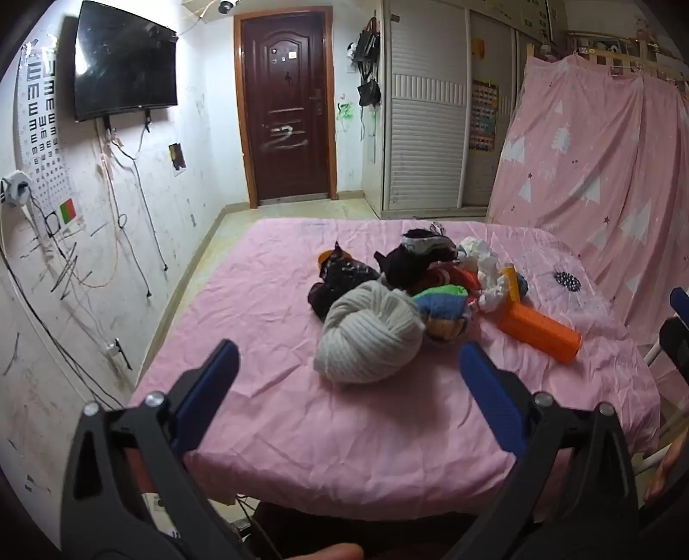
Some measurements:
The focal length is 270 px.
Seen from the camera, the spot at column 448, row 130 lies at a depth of one hundred eighty-three centimetres.
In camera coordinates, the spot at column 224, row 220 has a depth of two hundred thirty-four centimetres.
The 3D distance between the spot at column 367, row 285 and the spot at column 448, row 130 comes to two hundred fourteen centimetres.
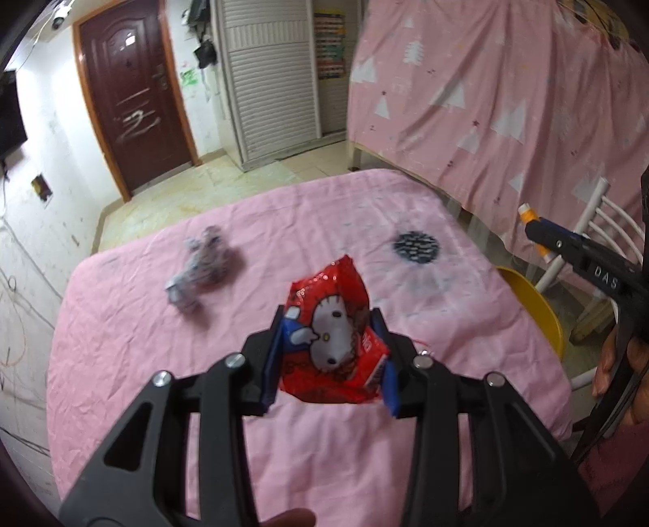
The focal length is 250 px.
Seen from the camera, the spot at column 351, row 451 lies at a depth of thirteen centimetres.
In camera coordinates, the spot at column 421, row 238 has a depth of twenty-seven centimetres.
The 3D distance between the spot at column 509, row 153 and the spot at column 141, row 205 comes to two hundred sixty-six centimetres.
